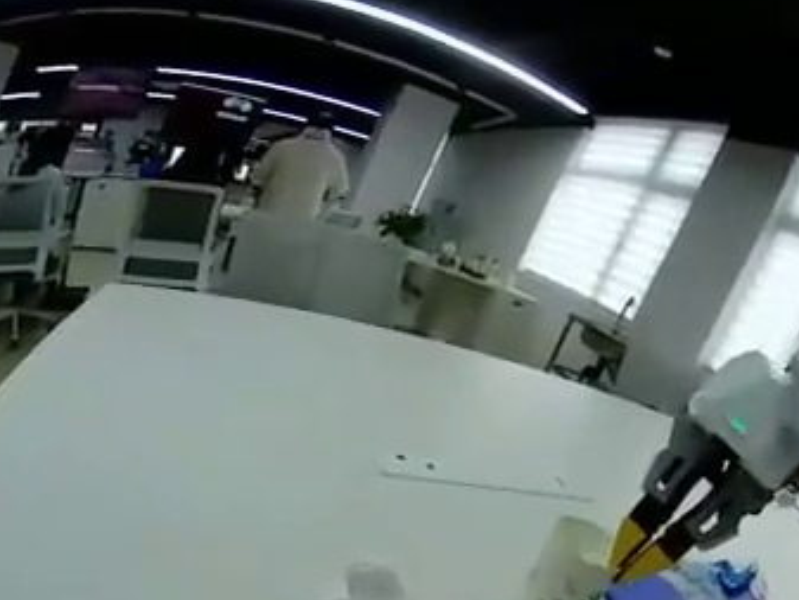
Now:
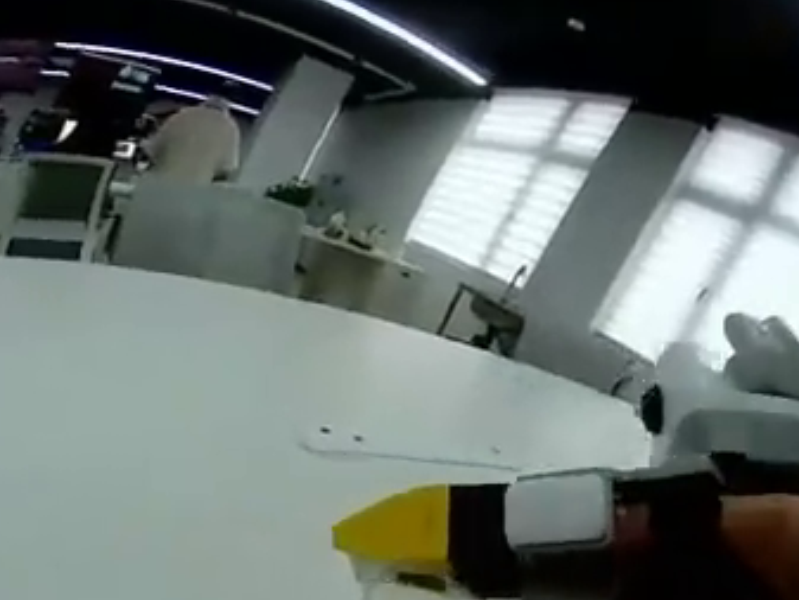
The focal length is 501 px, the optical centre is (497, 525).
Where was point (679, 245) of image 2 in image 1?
[781, 276]
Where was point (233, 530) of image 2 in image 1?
[307, 533]
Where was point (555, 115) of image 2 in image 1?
[657, 143]
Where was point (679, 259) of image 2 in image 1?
[781, 291]
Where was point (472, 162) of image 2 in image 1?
[580, 191]
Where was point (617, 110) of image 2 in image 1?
[715, 138]
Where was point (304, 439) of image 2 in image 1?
[380, 465]
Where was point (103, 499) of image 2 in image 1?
[205, 501]
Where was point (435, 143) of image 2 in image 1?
[542, 171]
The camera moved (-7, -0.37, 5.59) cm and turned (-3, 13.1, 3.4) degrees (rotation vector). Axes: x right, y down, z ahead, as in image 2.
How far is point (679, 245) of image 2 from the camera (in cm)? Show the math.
Same point in image 1: (781, 276)
Lens distortion: too large to triangulate
Estimated depth ≈ 248.3 cm
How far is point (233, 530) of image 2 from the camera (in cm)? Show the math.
Same point in image 1: (307, 533)
Lens distortion: too large to triangulate
Estimated depth ≈ 27.6 cm
